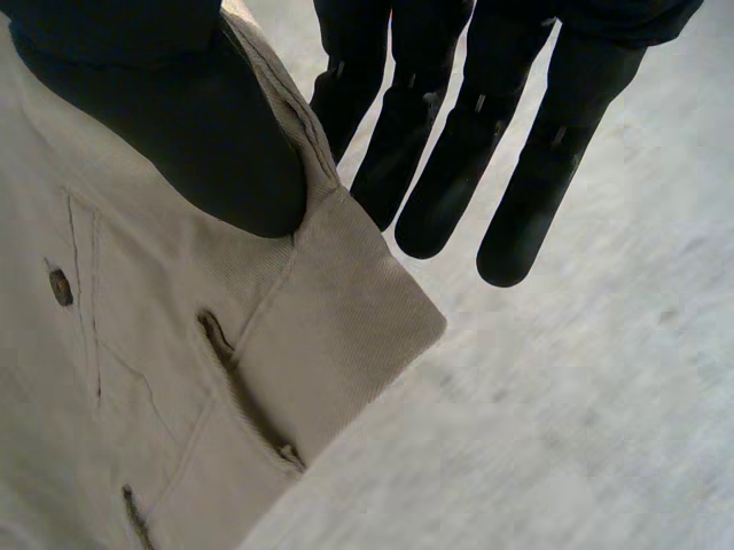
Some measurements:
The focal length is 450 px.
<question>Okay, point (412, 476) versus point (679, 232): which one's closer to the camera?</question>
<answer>Point (412, 476)</answer>
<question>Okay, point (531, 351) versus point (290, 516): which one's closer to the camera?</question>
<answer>Point (290, 516)</answer>
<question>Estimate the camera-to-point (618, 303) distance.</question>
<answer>Roughly 552 mm</answer>
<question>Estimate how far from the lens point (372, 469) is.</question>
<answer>Roughly 484 mm</answer>
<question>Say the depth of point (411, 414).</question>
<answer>Roughly 506 mm</answer>
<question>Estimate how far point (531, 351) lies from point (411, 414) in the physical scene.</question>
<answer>Roughly 163 mm</answer>
